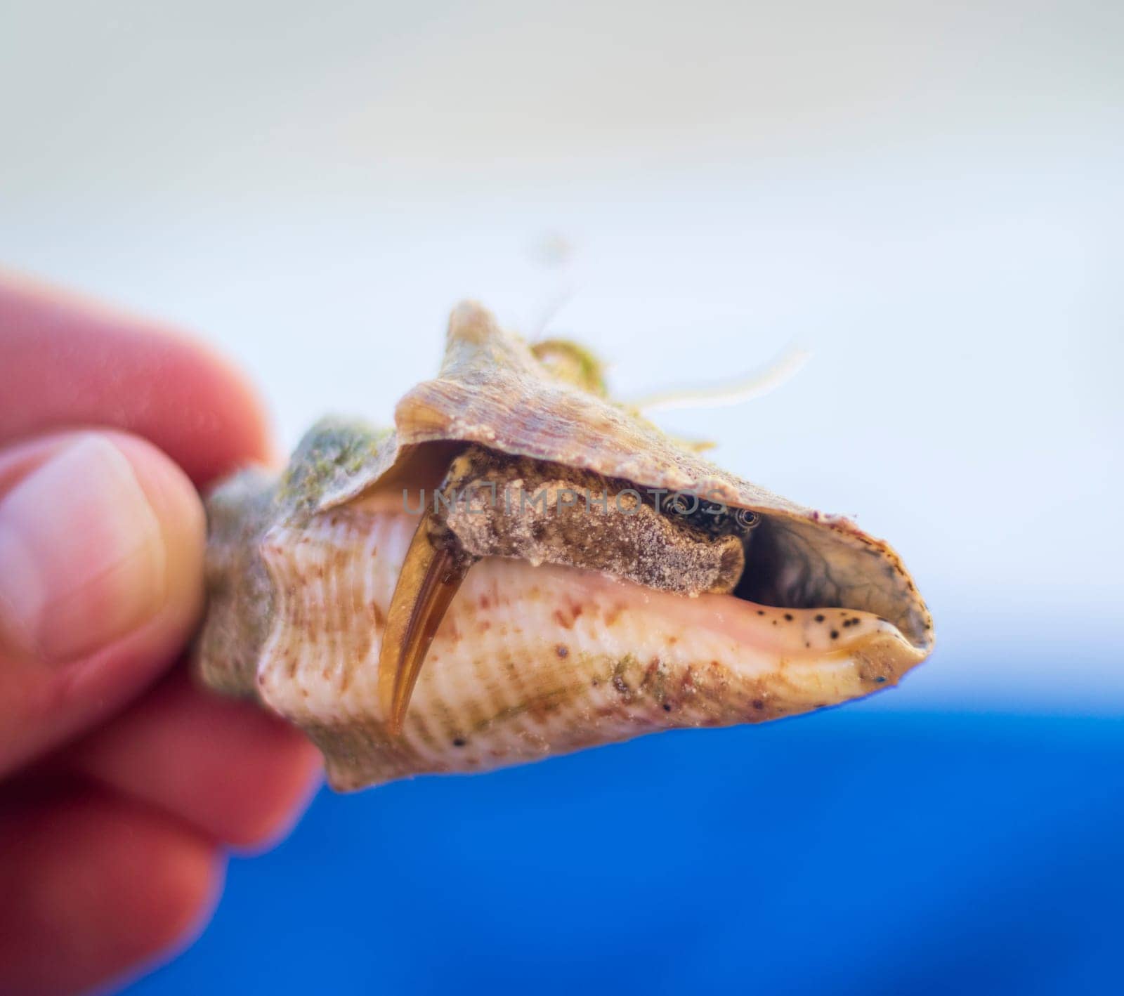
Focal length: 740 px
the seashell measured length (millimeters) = 55
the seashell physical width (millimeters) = 32
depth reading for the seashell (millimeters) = 58
